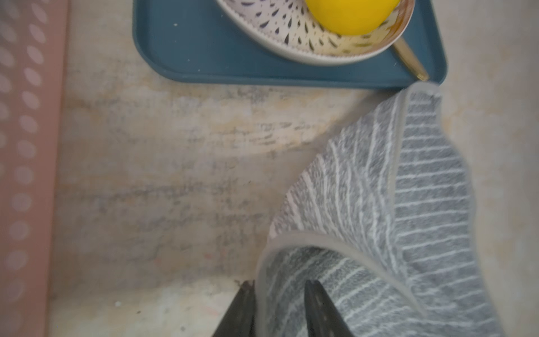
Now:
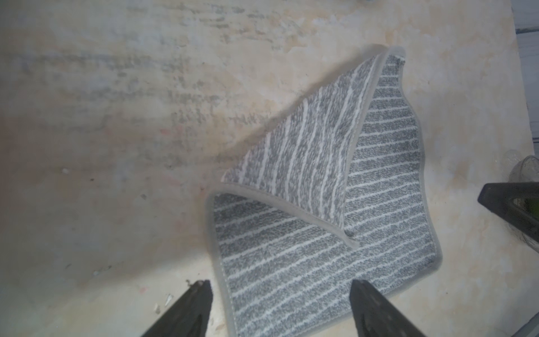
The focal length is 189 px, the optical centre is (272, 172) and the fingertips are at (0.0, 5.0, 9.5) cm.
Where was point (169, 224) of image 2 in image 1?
out of view
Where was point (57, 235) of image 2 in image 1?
out of view
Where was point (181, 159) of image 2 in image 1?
[221, 285]
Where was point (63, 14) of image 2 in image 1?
[137, 154]
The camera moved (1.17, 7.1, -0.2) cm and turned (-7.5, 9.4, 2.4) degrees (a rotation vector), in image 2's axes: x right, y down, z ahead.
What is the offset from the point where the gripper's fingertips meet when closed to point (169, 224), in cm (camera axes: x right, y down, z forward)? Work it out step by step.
Same point in image 1: out of view, so can't triangulate
Depth: about 13.6 cm
Right of the camera: about -7.5 cm
Down from the camera: about 3.5 cm
Offset = (right, down, depth) - fingertips = (-7.5, 3.5, 13.6) - (0.0, 5.0, 9.5) = (-7.5, -1.5, 4.1) cm
Between the fingers? no
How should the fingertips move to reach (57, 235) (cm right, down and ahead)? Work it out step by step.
Same point in image 1: out of view, so can't triangulate
Depth: about 11.4 cm
Right of the camera: about -13.1 cm
Down from the camera: about 3.5 cm
Offset = (right, down, depth) - fingertips = (-13.1, 3.5, 11.4) - (0.0, 5.0, 9.5) = (-13.1, -1.5, 1.9) cm
Between the fingers? no
